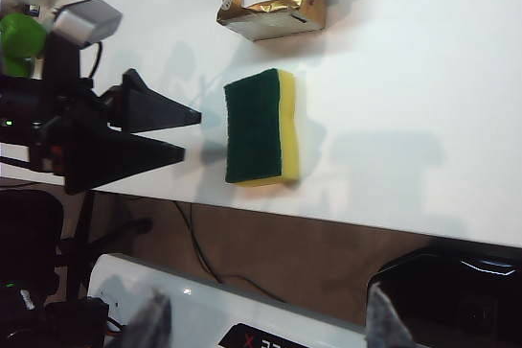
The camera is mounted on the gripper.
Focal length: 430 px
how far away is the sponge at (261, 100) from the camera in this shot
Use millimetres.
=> 413 mm
